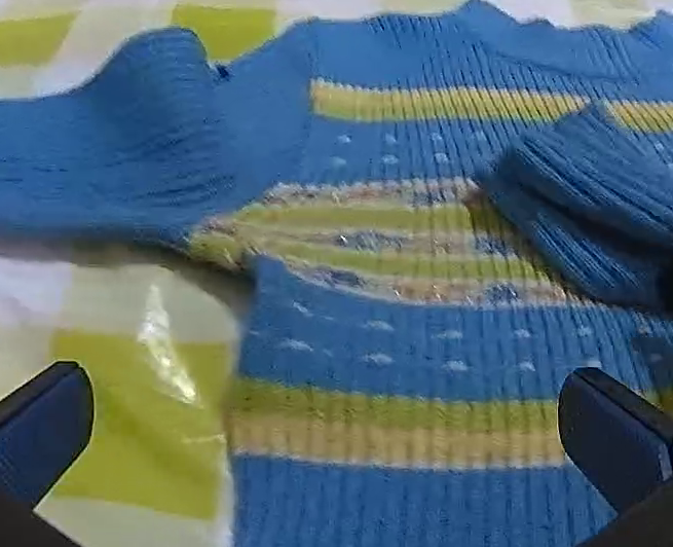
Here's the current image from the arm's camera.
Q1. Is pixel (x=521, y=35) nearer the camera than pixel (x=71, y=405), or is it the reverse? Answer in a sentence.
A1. Of the two, pixel (x=521, y=35) and pixel (x=71, y=405), the one nearest the camera is pixel (x=71, y=405).

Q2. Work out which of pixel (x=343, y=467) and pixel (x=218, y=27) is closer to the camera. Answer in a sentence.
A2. In this photo, of pixel (x=343, y=467) and pixel (x=218, y=27), the one closer to the camera is pixel (x=343, y=467).

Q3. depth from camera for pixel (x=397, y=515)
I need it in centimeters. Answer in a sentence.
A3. The distance from the camera to pixel (x=397, y=515) is 19.6cm.

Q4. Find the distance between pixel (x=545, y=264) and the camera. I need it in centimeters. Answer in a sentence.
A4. The estimated depth of pixel (x=545, y=264) from the camera is 26.2cm.

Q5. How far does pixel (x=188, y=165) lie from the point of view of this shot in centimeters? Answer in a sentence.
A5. The distance between the lens and pixel (x=188, y=165) is 26.7cm.

